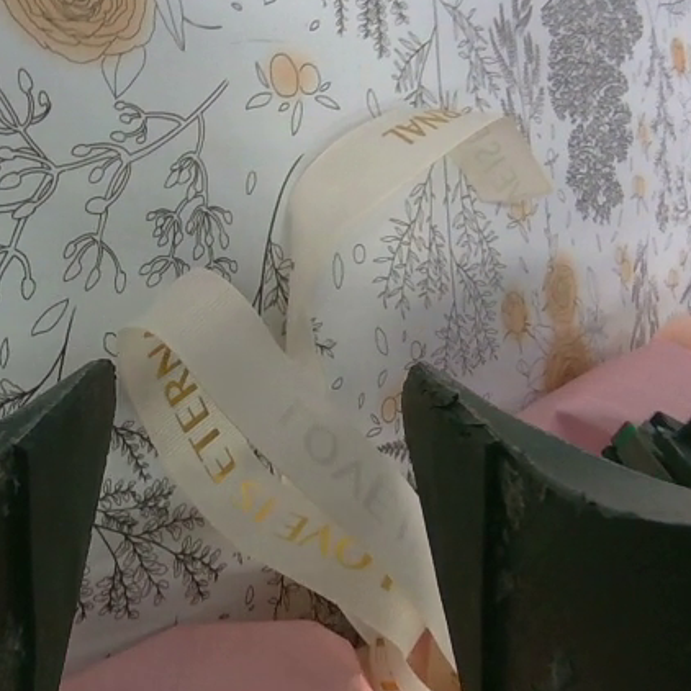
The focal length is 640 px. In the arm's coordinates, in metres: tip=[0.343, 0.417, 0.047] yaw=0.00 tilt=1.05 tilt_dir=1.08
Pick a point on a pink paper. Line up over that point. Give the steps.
Pink paper: pixel (226, 655)
Spot straight below the gripper: (195, 368)
Error right in the picture: about 0.001 m
Error up in the picture: about -0.071 m
Picture right, in the arm's axes = (cos(yaw), sin(yaw)) = (cos(0.00), sin(0.00)) = (1.000, 0.000)
Picture up, in the arm's axes = (-sin(yaw), cos(yaw)) = (0.000, 1.000)
Move = error right * picture right + error up * picture up = 0.001 * (1.000, 0.000) + (-0.071) * (0.000, 1.000) = (0.001, -0.071) m
New position = tip + move = (0.343, 0.417) + (0.001, -0.071) = (0.344, 0.346) m
Length of the move = sqrt(0.001^2 + (-0.071)^2) = 0.071 m
Lined up to begin with (within 0.02 m)? 0.071 >= 0.02, so no
